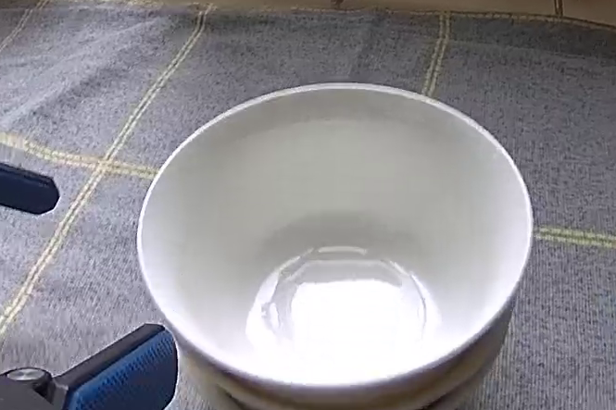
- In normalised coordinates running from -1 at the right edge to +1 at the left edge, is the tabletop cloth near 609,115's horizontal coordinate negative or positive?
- Negative
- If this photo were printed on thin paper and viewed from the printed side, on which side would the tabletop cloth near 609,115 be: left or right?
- Right
